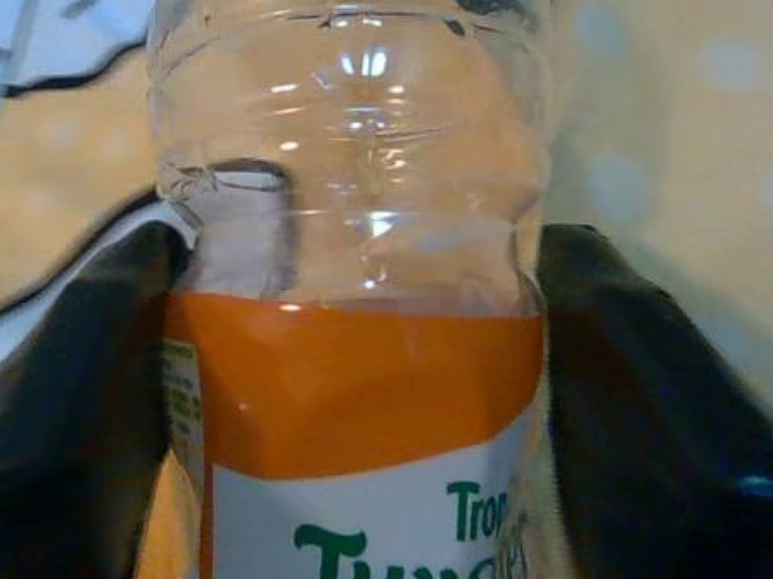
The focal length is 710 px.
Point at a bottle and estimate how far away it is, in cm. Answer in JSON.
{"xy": [355, 227], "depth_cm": 7.8}
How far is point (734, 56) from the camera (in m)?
0.13
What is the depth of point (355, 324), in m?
0.07
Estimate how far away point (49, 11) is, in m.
0.25
